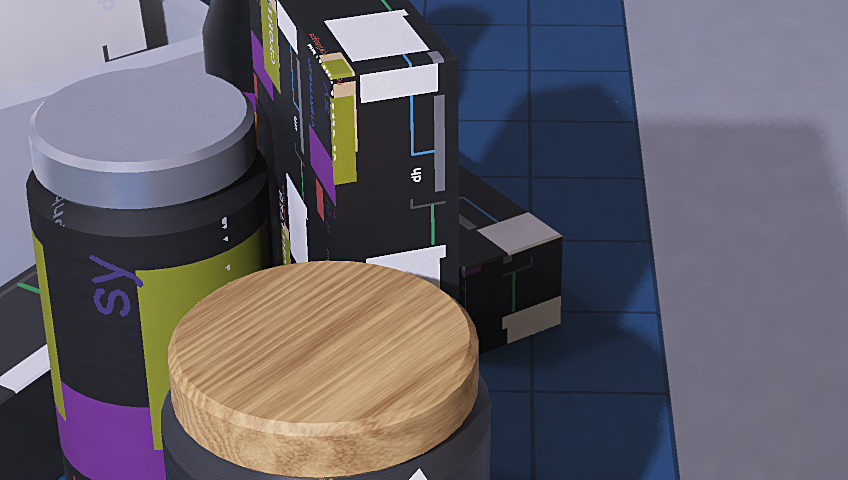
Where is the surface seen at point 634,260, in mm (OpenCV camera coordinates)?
(81, 8, 728)

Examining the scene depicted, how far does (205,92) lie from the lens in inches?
20.84

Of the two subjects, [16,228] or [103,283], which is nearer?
[103,283]

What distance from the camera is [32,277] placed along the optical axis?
64.1 cm

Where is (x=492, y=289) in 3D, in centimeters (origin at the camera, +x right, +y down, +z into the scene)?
(2.4, 1.7, 66.2)

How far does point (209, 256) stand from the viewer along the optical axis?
510mm

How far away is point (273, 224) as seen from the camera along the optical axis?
55.3 cm

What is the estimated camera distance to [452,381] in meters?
0.419

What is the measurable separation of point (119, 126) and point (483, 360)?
20.3 centimetres

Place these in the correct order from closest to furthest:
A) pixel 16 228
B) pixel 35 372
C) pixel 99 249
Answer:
pixel 99 249 < pixel 35 372 < pixel 16 228

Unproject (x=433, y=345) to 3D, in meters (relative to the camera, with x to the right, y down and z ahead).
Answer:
(0.002, 0.024, 0.430)

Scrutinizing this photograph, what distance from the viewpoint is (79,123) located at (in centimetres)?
51.4

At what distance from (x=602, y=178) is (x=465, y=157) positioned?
0.060 m

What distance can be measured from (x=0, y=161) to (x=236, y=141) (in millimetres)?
209

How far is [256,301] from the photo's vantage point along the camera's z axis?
447 mm

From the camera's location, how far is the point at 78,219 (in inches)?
19.86

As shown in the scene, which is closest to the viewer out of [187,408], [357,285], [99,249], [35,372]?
[187,408]

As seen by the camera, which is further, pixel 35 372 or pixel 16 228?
pixel 16 228

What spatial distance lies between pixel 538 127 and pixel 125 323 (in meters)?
0.346

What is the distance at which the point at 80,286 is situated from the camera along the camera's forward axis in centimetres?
51.3

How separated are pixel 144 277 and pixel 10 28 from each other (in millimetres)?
234

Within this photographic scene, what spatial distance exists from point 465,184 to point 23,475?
201 millimetres

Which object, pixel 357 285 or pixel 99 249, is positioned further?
pixel 99 249
